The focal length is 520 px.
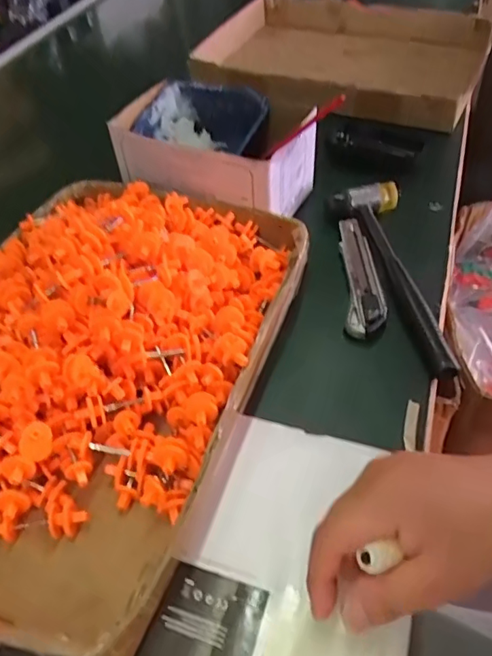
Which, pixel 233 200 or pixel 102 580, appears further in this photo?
pixel 233 200

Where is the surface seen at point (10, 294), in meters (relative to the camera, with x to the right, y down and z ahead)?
(-0.181, -0.026, 0.399)

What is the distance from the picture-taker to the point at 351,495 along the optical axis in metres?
0.29

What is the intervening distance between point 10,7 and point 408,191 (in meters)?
0.90

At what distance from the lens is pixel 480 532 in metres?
0.27

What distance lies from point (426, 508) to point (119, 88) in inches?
46.40

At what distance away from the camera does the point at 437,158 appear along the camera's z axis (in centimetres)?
60.2

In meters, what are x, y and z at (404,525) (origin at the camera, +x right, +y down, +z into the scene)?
(0.085, 0.106, 0.278)

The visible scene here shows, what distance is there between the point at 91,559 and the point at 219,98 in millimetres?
466

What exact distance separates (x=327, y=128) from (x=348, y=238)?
0.598 feet

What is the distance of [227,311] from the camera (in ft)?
1.33

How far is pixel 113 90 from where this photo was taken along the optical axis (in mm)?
1182

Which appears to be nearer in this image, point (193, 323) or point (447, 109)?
point (193, 323)

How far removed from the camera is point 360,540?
0.28 meters

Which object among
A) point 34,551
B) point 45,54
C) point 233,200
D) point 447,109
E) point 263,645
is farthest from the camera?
point 45,54

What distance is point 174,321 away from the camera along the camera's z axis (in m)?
0.40

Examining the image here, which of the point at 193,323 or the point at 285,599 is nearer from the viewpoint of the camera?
the point at 285,599

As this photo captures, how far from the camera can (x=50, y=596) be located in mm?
320

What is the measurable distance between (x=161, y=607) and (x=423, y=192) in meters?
0.54

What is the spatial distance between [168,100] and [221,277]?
26.5 centimetres

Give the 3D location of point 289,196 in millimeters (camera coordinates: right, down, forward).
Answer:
(45, -138, 543)

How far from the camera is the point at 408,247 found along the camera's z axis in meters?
0.71

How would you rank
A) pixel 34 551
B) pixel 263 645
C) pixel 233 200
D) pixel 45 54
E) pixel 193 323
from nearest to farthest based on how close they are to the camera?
pixel 263 645 < pixel 34 551 < pixel 193 323 < pixel 233 200 < pixel 45 54
